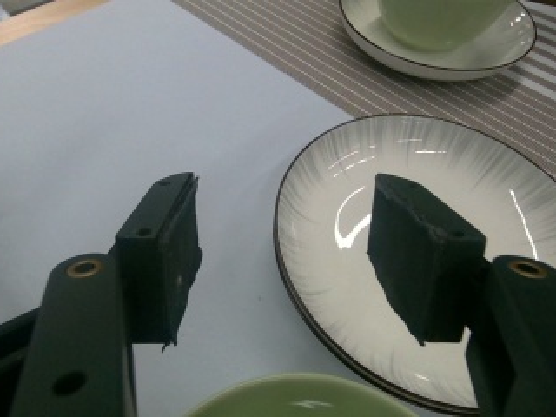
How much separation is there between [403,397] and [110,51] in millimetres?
362

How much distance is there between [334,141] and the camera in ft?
0.827

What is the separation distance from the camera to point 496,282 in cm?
7.1

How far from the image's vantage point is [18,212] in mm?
245

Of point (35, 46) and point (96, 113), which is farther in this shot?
point (35, 46)

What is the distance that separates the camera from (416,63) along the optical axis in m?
0.314

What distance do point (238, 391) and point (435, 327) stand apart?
0.245ft

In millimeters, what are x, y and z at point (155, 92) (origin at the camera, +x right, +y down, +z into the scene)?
(-105, -99, 319)

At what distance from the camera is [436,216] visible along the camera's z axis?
0.278 ft

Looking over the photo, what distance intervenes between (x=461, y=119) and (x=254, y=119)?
0.174 m

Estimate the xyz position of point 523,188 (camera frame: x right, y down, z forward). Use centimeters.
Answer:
(15.7, -1.3, 24.8)

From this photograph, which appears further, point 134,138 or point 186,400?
point 134,138

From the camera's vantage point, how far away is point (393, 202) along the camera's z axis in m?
0.095

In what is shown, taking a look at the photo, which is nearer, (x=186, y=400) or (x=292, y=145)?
(x=186, y=400)

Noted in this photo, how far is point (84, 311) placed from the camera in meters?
0.062

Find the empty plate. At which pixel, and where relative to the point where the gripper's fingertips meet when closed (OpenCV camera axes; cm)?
(503, 174), offset (14.4, -3.0, 14.0)

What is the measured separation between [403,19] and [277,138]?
0.161m

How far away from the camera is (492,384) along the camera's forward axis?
6.9 cm
